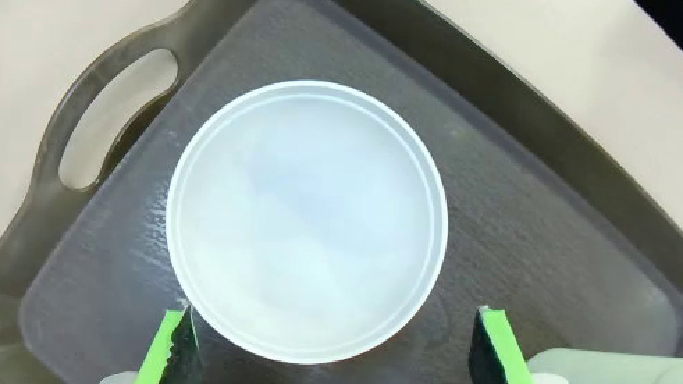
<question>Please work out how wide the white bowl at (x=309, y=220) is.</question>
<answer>My estimate is 11.4 centimetres.</answer>
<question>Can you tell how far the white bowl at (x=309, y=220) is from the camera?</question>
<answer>Estimated at 24.2 centimetres.</answer>
